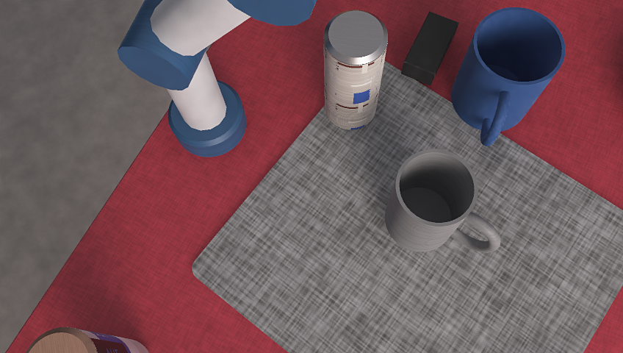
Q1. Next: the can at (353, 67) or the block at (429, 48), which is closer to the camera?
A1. It's the can.

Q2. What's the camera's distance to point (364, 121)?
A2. I'd estimate 0.558 m.

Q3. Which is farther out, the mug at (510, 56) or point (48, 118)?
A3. Point (48, 118).

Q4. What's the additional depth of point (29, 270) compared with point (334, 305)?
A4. About 0.935 m further away.

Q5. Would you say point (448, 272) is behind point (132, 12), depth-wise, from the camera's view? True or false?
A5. False.

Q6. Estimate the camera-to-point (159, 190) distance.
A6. 0.560 m or so.

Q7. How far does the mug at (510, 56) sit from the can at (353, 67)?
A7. ~0.205 m

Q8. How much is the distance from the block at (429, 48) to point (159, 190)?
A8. Close to 0.310 m.

